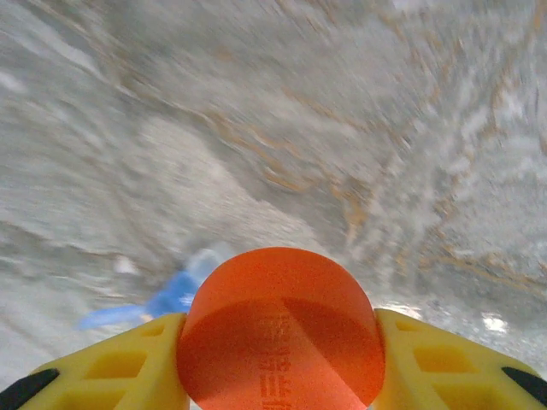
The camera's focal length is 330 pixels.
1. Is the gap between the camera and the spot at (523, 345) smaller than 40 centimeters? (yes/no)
Yes
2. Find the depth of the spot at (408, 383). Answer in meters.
Looks like 0.062 meters.
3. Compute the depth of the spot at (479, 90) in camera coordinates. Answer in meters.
It's 0.166 meters away.
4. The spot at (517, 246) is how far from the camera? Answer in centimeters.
I'd estimate 17.9 centimeters.
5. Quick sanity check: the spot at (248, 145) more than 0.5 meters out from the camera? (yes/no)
No
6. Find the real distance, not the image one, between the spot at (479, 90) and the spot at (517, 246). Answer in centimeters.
Approximately 8.6 centimeters.
